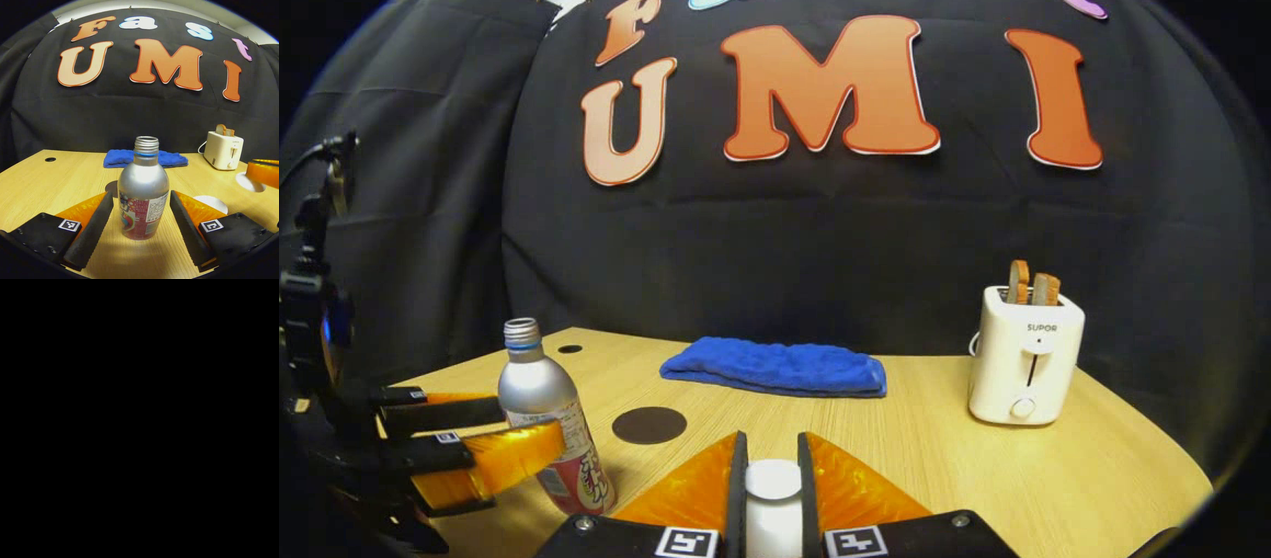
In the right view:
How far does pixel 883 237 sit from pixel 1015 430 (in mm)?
384

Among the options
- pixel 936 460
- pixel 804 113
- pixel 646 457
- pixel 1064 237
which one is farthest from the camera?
pixel 804 113

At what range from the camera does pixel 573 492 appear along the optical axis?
190 millimetres

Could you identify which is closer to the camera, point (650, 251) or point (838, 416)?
point (838, 416)

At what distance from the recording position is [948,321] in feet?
1.798

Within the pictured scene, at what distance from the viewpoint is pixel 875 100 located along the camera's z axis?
19.36 inches

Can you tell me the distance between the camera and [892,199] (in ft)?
1.725

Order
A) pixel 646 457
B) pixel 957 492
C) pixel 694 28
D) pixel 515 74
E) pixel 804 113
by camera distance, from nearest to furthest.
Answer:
pixel 957 492 → pixel 646 457 → pixel 804 113 → pixel 694 28 → pixel 515 74

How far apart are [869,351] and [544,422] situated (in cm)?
54.8

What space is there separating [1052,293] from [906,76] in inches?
17.12

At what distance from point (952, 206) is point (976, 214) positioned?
0.046 meters

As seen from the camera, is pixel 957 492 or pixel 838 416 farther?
pixel 838 416

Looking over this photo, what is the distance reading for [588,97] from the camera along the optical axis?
2.443 ft

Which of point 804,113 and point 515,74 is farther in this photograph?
point 515,74

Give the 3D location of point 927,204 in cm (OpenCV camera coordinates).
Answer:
(24.1, -13.3, 50.4)

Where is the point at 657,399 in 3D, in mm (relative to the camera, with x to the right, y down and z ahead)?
(-172, 202, 469)

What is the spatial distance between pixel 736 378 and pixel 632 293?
1.218 ft

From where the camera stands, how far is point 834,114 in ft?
1.727

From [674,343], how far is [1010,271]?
26.22 inches

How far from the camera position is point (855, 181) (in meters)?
0.543

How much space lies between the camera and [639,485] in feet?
0.893

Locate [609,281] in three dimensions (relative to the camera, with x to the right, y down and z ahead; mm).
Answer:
(-388, 5, 767)

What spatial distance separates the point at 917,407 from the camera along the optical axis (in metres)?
0.419
